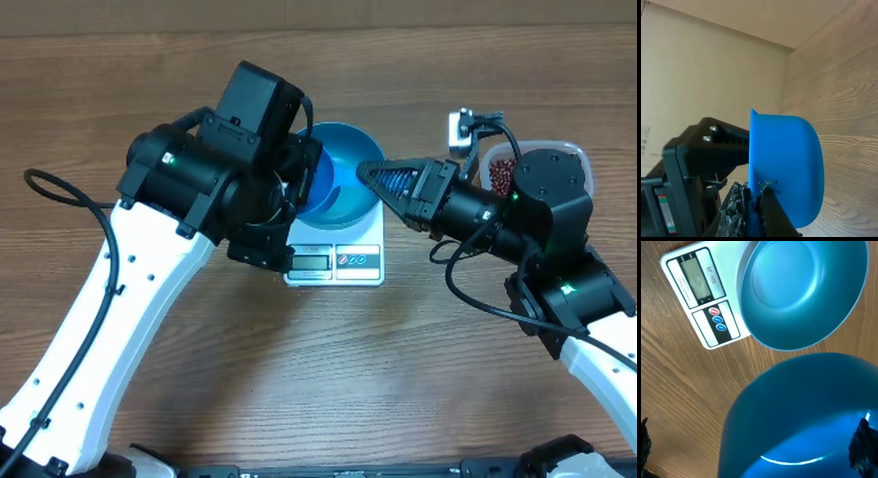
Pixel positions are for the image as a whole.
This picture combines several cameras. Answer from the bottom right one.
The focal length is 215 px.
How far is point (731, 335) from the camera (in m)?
0.35
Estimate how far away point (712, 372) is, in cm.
40.1
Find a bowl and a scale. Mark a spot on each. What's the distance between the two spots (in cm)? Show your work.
Bowl: pixel (807, 294), depth ≈ 32.4 cm
Scale: pixel (704, 297), depth ≈ 29.6 cm
Gap in the image plane ≈ 15.0 cm
Depth gap = 32.4 − 29.6 = 2.8 cm
Straight-line distance = √(gap in the image plane² + depth gap²) = √(15.0² + 2.8²) = 15.3 cm
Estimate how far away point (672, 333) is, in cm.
32.8
